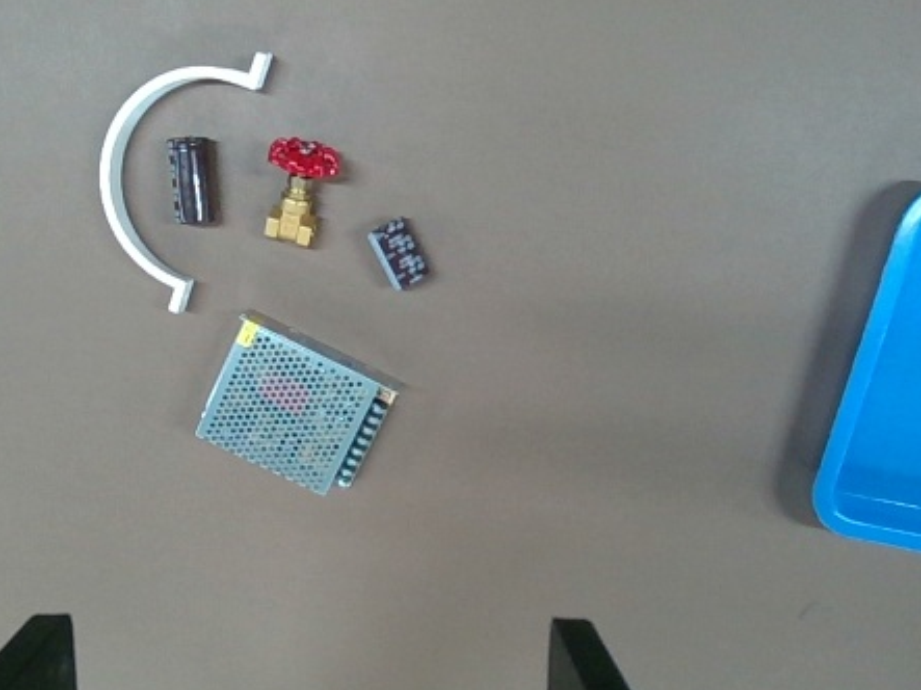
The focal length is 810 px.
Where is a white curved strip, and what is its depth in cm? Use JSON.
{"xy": [200, 73], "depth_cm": 57.0}
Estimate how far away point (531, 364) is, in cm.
61.5
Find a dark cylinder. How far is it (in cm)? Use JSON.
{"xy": [192, 152], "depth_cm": 57.6}
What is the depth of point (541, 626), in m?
0.661
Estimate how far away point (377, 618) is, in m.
0.670
